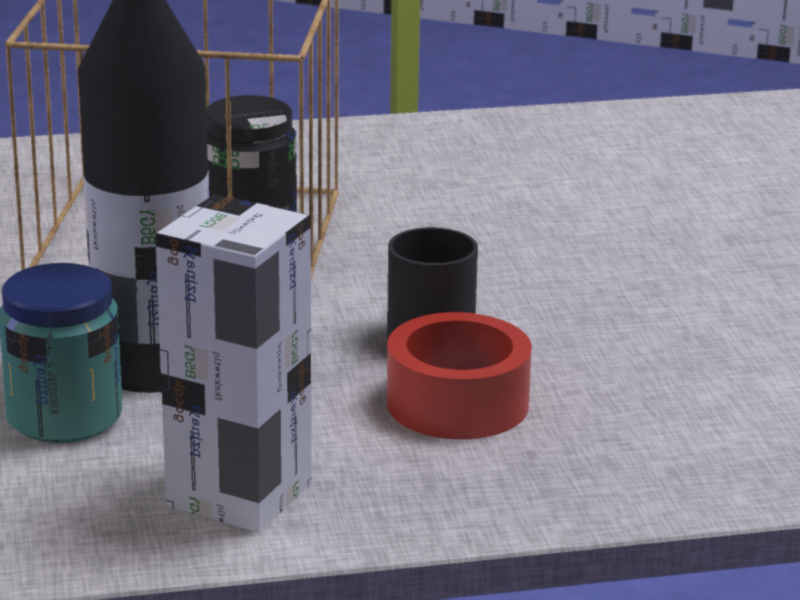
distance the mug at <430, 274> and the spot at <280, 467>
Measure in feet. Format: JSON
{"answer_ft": 0.8}

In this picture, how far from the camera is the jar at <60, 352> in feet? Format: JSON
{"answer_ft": 4.8}

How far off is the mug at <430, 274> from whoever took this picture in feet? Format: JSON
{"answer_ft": 5.3}

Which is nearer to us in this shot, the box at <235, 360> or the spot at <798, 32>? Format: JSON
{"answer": "box at <235, 360>"}

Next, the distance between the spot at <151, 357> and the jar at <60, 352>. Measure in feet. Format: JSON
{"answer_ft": 0.3}

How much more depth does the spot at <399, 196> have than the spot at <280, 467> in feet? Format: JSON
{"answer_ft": 1.6}

